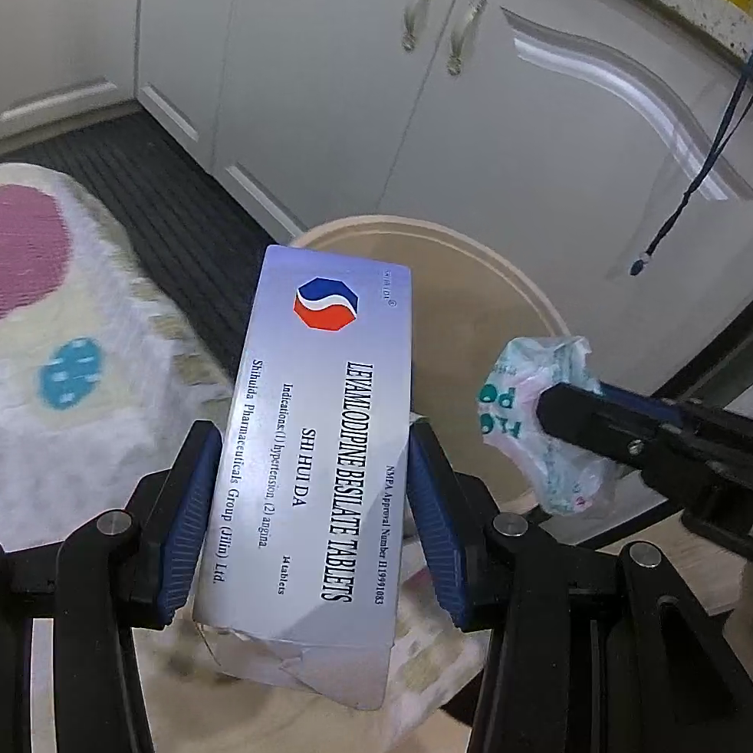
Query: For a two-finger grasp, how wide is the silver tablet box located at (318, 435)? Use centimeters. Number only.
Result: 4.5
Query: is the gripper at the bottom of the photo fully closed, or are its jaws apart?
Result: its jaws are apart, with a box between them.
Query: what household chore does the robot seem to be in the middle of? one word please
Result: tidying
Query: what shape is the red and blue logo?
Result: it's an octagon split by a white wavy band.
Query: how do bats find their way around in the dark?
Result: most of them use echolocation, making sounds and listening for the echoes.
